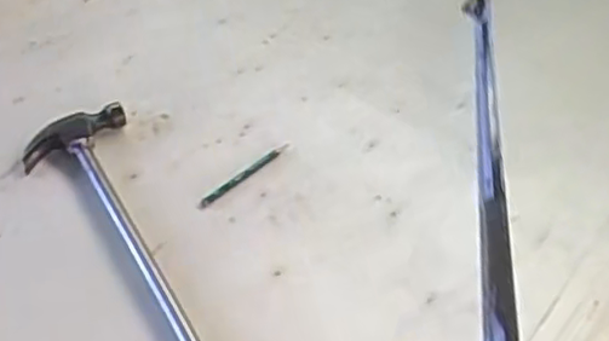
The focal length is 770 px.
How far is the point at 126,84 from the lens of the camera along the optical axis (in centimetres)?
76.6

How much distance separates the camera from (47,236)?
62.6 cm

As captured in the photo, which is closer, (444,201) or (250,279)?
(250,279)

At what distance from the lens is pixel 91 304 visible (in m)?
0.585

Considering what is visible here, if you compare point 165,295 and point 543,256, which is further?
point 543,256

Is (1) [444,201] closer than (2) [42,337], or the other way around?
(2) [42,337]

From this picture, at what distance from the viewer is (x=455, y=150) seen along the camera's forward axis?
2.438ft

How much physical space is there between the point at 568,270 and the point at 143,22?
1.623 ft

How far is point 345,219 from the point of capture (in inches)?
26.89

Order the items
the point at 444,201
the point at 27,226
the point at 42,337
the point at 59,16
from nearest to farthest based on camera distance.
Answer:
the point at 42,337
the point at 27,226
the point at 444,201
the point at 59,16

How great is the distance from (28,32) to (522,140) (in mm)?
529

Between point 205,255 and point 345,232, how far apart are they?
12.5cm

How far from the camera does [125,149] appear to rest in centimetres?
69.9

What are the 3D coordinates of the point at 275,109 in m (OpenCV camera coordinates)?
(-0.029, -0.061, 0.775)

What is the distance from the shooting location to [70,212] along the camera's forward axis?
2.106ft

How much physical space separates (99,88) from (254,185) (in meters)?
0.188

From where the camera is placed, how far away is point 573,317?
631mm

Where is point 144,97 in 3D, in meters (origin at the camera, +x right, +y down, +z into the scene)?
(-0.159, -0.073, 0.759)

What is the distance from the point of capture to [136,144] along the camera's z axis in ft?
2.303

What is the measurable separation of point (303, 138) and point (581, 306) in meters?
0.284

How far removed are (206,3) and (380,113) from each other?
0.828 ft

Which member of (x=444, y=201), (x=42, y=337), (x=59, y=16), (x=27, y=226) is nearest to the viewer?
(x=42, y=337)

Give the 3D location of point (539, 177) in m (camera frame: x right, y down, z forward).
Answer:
(0.219, 0.006, 0.746)
